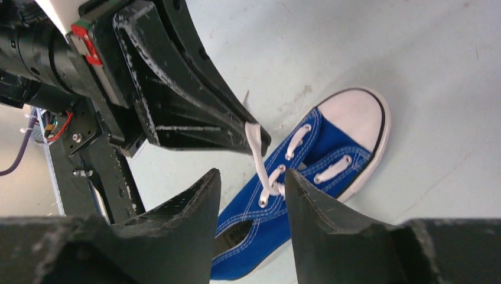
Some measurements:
Along where the gripper points, the separation between its tips and the shoe @ (332, 147) is 6.9 centimeters.
To center on the shoe @ (332, 147), the arm must translate right.
